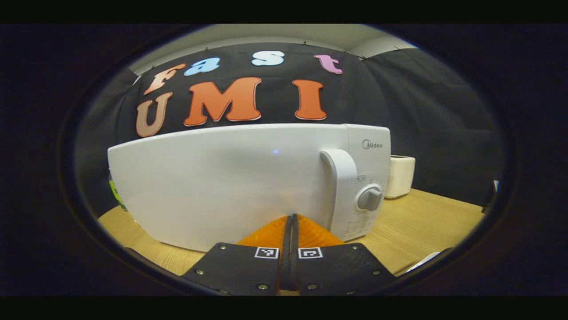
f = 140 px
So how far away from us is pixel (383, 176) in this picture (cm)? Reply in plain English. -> Looking through the camera, pixel (383, 176) is about 13.4 cm away.
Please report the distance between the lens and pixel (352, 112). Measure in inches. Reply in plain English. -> Pixel (352, 112) has a depth from the camera of 24.8 in.
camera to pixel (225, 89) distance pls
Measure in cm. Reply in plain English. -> Pixel (225, 89) sits 51.6 cm from the camera.
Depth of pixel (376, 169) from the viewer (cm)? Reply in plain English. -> Pixel (376, 169) appears at a camera distance of 13.1 cm.
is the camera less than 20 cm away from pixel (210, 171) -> Yes.
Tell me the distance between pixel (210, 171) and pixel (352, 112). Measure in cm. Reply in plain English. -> Pixel (210, 171) and pixel (352, 112) sit about 73.0 cm from each other.
